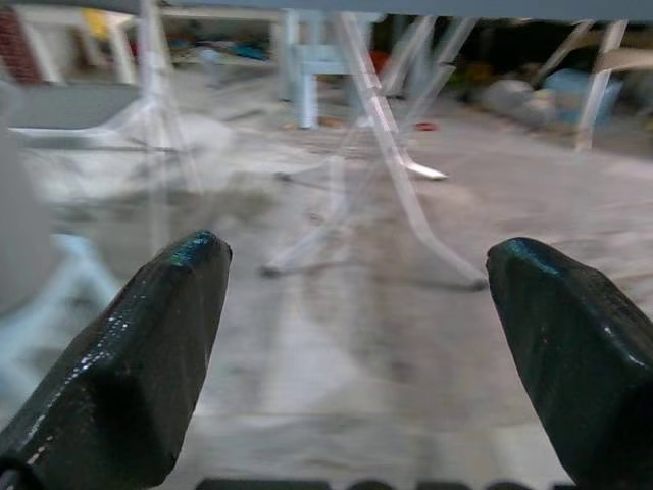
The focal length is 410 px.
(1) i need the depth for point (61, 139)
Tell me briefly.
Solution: Depth: 90.3 cm.
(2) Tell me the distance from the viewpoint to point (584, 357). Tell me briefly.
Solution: Around 6.8 cm.
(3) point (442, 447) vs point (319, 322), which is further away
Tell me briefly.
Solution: Looks like point (319, 322).
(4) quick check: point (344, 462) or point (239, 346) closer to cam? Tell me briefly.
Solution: Should be point (344, 462).
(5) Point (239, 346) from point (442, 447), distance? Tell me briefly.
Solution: Estimated: 50.5 cm.
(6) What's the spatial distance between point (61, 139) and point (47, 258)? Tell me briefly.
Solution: Looks like 27.8 cm.
